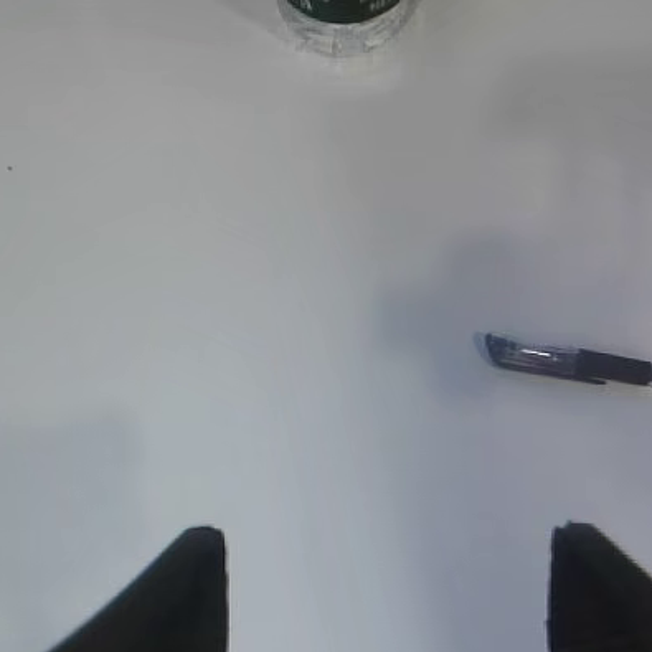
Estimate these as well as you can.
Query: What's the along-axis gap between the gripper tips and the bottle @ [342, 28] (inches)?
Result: 10.6 inches.
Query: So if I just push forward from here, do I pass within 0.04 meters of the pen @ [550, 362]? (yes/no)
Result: No.
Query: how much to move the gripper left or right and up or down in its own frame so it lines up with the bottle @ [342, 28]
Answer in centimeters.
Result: Left 1.7 centimeters, then up 8.3 centimeters.
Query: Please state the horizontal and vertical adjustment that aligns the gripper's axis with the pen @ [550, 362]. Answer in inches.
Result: Right 2.7 inches, then down 1.7 inches.
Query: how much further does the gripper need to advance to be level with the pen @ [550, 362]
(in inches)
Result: 8.2 inches.
